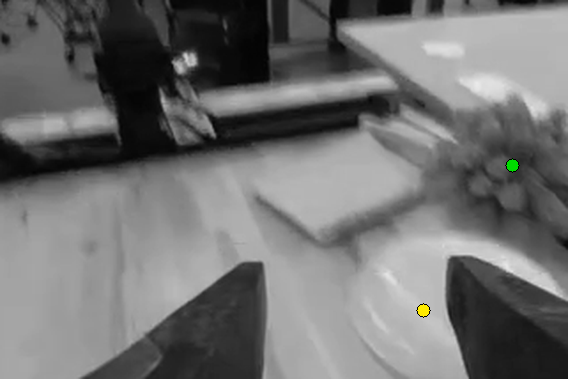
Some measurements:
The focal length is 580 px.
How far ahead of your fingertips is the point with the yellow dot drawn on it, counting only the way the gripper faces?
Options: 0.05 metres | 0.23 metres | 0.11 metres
0.11 metres
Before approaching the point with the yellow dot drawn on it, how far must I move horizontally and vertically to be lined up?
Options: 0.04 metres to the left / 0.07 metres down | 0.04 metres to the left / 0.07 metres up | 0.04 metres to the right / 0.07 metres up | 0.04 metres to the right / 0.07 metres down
0.04 metres to the right / 0.07 metres down
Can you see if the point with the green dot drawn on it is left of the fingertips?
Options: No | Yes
No
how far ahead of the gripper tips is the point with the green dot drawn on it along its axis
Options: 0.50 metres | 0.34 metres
0.34 metres
